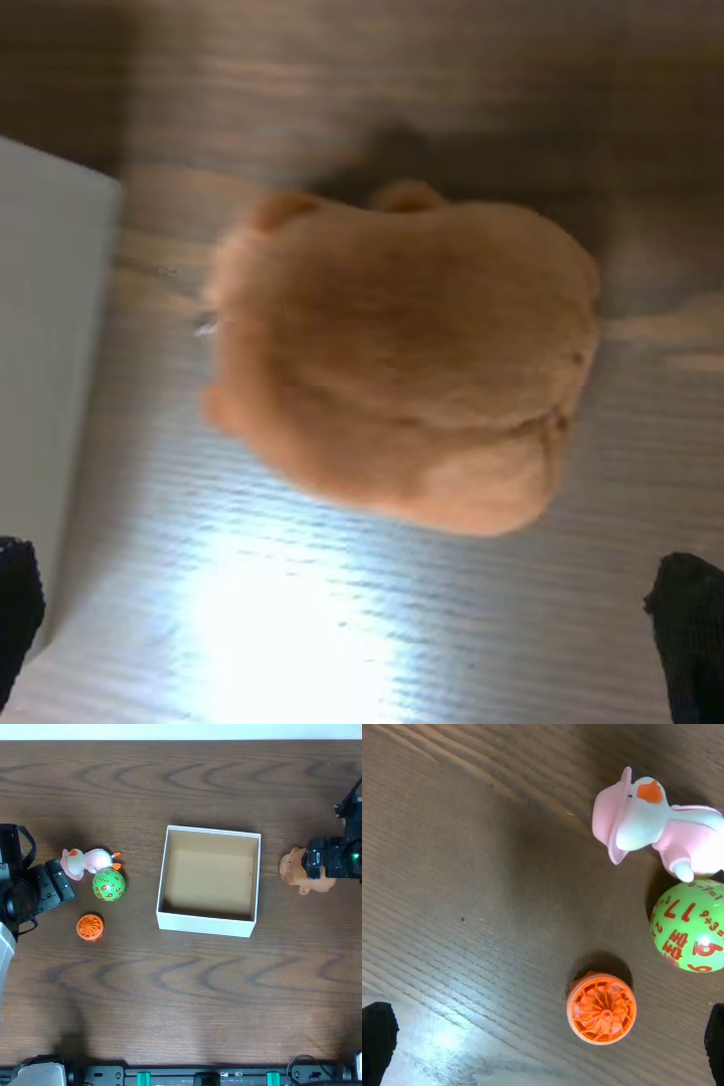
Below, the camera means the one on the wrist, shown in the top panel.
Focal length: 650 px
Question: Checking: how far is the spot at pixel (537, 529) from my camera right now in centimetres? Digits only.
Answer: 22.0

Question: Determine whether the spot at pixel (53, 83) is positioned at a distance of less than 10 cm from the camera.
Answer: no

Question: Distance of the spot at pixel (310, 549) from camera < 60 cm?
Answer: yes

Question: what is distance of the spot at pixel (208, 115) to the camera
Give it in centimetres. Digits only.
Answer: 22.8

